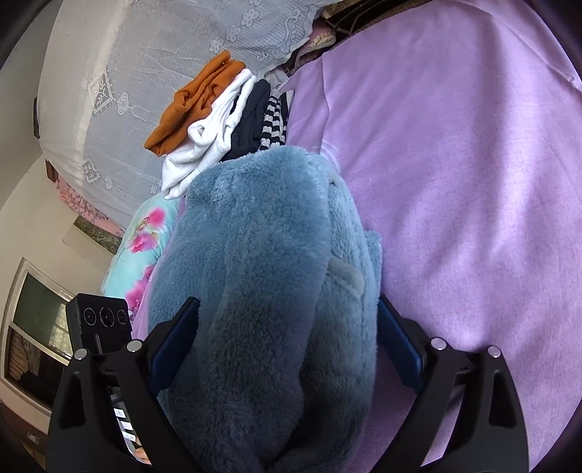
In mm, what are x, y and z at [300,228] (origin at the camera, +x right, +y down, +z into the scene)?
(5, -4, 91)

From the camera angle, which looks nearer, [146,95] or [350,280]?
[350,280]

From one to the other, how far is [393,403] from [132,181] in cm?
104.1

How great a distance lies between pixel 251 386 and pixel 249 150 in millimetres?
285

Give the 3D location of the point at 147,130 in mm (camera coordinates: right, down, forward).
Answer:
(-492, -370, 596)

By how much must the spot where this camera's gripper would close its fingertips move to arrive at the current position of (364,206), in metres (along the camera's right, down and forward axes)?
(0.048, -0.056, 0.009)

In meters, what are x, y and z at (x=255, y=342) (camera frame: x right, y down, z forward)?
(-0.012, 0.038, 0.074)

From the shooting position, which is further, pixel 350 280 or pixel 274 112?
pixel 274 112

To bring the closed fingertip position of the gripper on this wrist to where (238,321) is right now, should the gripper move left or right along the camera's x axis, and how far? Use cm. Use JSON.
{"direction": "left", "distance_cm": 2.0}

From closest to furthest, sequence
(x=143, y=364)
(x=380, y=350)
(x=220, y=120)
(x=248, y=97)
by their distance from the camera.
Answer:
(x=143, y=364) < (x=380, y=350) < (x=220, y=120) < (x=248, y=97)

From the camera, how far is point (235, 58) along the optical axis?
1.338 ft

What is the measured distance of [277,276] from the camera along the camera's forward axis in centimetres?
8.3

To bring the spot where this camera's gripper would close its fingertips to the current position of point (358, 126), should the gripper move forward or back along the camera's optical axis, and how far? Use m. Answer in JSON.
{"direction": "forward", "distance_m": 0.055}

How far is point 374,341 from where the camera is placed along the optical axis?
8.3 cm

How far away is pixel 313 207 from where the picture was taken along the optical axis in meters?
0.095

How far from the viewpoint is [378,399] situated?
76mm

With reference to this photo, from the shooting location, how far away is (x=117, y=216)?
911 mm

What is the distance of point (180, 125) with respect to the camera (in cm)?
26.9

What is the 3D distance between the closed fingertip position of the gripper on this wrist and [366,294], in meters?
0.052

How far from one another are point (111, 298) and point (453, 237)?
305 mm

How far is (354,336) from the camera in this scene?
3.14 inches

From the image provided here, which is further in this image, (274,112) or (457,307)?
(274,112)

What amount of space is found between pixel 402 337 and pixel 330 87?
0.979 ft

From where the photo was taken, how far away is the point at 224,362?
0.234ft

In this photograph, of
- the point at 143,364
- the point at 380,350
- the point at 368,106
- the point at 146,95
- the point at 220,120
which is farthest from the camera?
the point at 146,95

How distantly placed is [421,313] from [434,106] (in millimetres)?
147

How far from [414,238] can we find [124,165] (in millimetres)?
992
